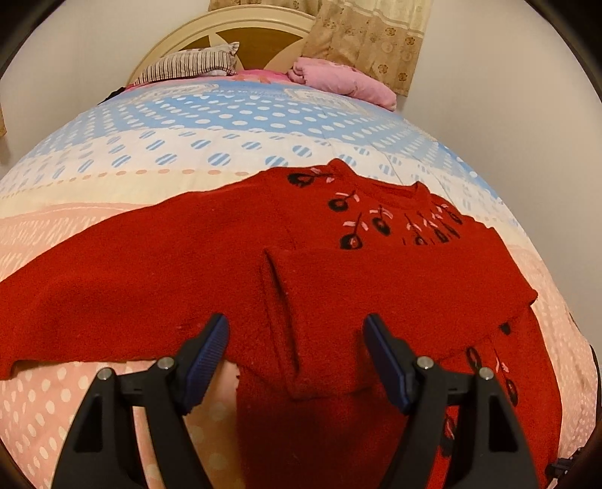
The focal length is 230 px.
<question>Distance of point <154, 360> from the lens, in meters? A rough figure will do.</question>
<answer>0.11 meters</answer>
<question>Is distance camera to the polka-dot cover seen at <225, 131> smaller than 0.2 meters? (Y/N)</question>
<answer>N</answer>
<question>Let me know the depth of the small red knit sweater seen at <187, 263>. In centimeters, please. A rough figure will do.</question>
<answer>16 centimeters</answer>
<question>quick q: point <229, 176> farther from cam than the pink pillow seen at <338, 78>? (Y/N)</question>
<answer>N</answer>
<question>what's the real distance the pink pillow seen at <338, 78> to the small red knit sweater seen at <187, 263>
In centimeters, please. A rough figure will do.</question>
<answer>124 centimeters</answer>
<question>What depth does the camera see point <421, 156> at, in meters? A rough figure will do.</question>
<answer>0.49 meters</answer>
